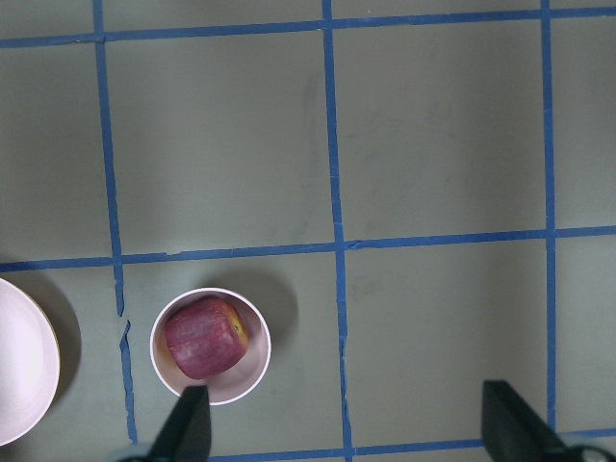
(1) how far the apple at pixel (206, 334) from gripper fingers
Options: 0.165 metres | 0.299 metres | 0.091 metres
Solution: 0.299 metres
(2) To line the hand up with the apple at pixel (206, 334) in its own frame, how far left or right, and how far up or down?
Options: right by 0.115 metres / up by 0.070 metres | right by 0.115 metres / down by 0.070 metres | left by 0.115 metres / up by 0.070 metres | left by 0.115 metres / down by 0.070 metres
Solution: left by 0.115 metres / down by 0.070 metres
